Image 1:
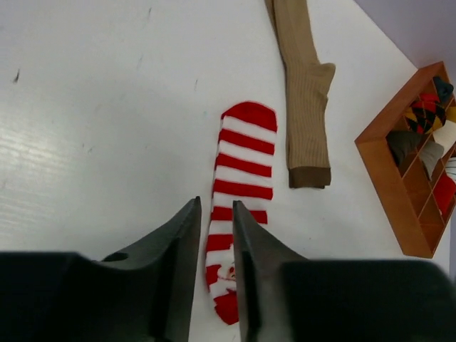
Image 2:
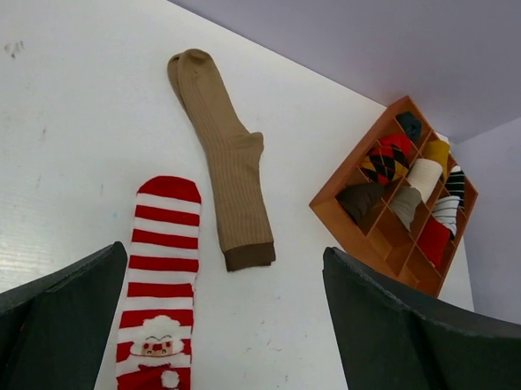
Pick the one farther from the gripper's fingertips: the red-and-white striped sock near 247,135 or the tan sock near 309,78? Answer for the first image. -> the tan sock
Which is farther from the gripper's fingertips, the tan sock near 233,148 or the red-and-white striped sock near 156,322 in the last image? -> the tan sock
